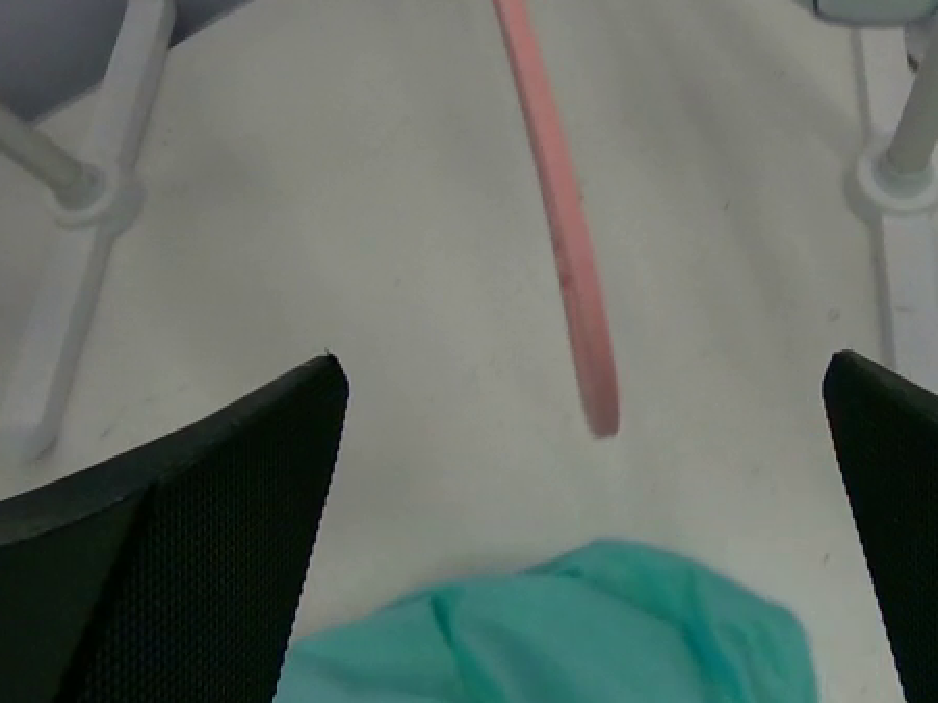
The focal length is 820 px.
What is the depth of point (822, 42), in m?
0.589
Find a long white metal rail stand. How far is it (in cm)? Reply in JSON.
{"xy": [897, 175], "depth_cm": 49.4}
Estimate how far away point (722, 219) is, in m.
0.542
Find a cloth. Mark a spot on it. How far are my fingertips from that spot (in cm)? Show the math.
Where the fingertips would meet: pixel (584, 348), depth ~ 14.9 cm
Cloth: pixel (620, 637), depth ~ 41.6 cm
Ahead = object depth - fingertip depth = 41.6 - 14.9 = 26.7 cm
Right of the fingertips ~ 1.6 cm
Down from the fingertips ~ 18.0 cm
Straight-line distance = sqrt(ahead**2 + right**2 + down**2) = sqrt(26.7**2 + 1.6**2 + 18.0**2) = 32.2 cm
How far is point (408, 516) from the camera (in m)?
0.484
